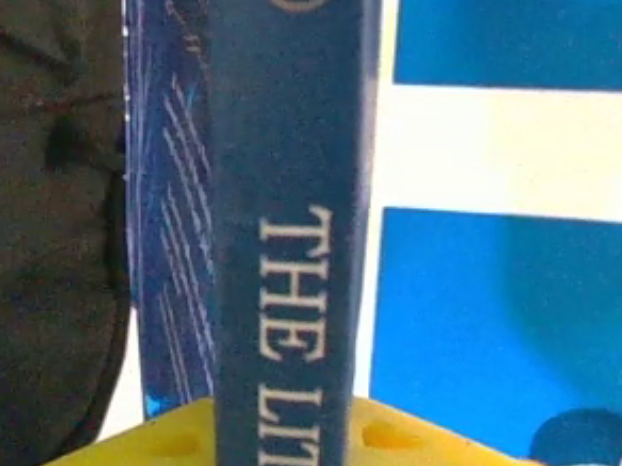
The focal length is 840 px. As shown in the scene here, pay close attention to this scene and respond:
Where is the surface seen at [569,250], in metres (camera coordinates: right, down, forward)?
(0.216, 0.013, 0.719)

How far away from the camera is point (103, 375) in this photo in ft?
1.272

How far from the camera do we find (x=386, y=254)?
750 millimetres

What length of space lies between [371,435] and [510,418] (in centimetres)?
66.6

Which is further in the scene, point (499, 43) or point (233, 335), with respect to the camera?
point (499, 43)

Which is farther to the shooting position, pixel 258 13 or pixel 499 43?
pixel 499 43

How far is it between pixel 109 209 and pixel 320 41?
1.176 feet

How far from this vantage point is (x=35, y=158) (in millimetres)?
335

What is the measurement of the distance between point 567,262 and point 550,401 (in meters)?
0.113

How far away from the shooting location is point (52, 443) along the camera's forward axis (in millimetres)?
362

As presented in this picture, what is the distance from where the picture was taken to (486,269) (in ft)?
2.401

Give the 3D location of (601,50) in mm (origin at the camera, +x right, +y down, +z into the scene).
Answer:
(252, -159, 725)

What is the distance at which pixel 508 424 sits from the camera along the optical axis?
0.718m

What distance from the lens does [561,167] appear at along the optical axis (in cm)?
72.6

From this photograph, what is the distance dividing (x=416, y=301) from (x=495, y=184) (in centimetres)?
12.2

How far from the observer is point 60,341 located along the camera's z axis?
36.9 cm

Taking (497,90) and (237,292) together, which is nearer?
(237,292)

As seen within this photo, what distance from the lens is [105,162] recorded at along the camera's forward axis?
380 millimetres

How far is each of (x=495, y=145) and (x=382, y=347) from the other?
0.660 ft

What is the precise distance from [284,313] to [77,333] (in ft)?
1.117

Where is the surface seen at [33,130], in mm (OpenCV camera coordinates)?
(-112, -41, 329)
